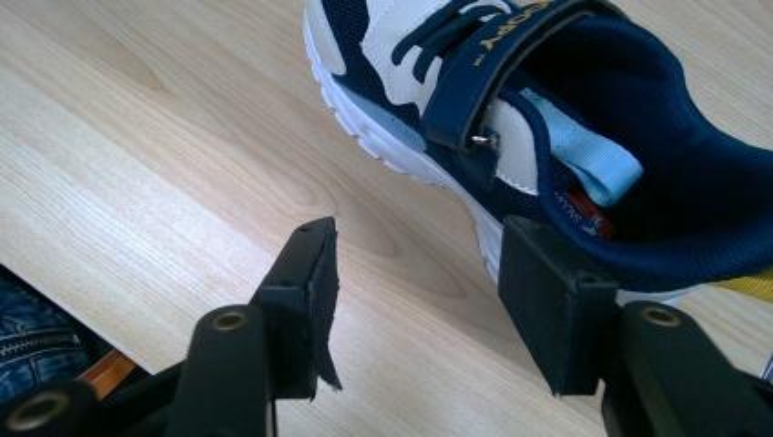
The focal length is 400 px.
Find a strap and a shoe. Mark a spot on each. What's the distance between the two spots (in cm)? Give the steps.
Strap: at (484, 60), depth ≈ 11.6 cm
Shoe: at (516, 102), depth ≈ 11.6 cm
Offset across the image ≈ 1.6 cm
Depth offset = 11.6 − 11.6 = 0.0 cm
Distance = √(offset across the image² + depth offset²) = √(1.6² + 0.0²) = 1.6 cm
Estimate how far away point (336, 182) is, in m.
0.21
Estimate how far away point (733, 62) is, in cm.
21.6
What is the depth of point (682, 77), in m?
0.13
